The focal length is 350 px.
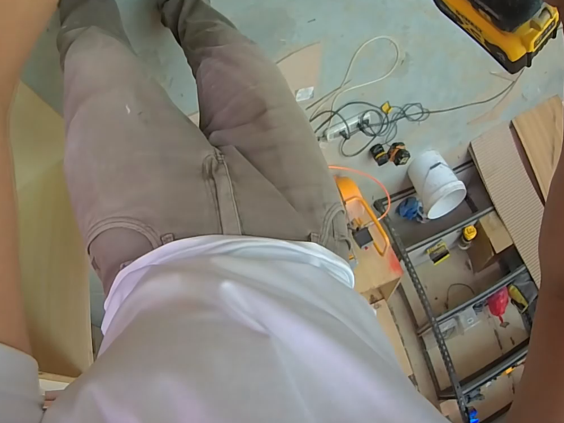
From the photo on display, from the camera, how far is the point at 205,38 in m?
0.633

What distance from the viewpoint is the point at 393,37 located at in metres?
1.227

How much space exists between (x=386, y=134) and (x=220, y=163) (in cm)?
141.9

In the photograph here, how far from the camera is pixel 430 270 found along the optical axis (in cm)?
227.4

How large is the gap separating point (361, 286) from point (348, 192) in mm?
475

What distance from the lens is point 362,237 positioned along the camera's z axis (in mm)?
1719

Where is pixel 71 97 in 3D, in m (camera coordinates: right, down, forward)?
(-0.320, -0.173, 0.442)

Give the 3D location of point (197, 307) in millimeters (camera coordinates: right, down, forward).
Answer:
(-63, 76, 259)

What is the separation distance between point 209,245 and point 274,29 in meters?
0.934

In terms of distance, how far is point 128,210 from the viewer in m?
0.390

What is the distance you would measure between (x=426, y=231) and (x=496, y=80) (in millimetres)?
1214

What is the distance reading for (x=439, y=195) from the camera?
70.93 inches

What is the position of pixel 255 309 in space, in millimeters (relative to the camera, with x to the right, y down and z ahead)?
(-19, 76, 262)

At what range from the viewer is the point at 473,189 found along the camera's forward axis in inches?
92.53

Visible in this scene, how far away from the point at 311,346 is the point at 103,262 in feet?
0.978

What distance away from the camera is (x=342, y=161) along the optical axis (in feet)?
5.826

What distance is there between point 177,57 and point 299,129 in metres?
0.725

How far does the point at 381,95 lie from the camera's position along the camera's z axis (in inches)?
58.32
